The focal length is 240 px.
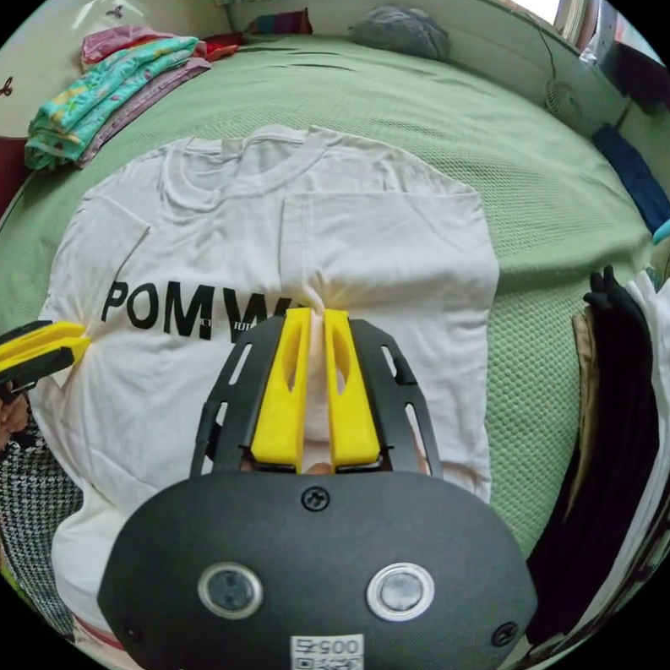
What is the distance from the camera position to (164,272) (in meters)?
0.15

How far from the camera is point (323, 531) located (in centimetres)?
4.1

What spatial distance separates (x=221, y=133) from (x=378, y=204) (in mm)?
222

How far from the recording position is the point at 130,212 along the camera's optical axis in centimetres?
16.4

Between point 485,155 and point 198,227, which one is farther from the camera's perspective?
point 485,155

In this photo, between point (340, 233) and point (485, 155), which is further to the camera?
point (485, 155)

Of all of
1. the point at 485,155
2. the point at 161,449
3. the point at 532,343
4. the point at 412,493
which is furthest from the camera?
the point at 485,155

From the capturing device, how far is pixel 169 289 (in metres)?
0.15

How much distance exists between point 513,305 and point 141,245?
0.32m

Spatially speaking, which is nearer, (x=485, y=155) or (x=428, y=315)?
(x=428, y=315)

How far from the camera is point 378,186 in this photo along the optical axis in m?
0.19

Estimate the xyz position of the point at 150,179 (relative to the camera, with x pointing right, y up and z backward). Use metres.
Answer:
(-0.202, 0.169, -0.173)

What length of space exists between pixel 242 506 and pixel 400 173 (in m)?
0.26

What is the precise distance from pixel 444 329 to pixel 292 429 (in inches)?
4.48

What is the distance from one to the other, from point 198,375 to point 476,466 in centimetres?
19.5

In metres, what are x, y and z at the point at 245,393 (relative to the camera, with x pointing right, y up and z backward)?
(-0.030, -0.020, -0.074)

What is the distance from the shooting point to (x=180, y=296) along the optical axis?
0.479ft

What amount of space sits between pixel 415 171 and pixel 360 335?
198 mm

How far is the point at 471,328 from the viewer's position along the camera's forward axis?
0.14 meters

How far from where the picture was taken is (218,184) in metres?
0.18

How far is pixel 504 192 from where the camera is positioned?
198 mm

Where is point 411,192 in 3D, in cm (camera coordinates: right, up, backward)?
(7.2, 12.9, -18.7)

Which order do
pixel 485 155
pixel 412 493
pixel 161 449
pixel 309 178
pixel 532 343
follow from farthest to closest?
1. pixel 485 155
2. pixel 309 178
3. pixel 532 343
4. pixel 161 449
5. pixel 412 493
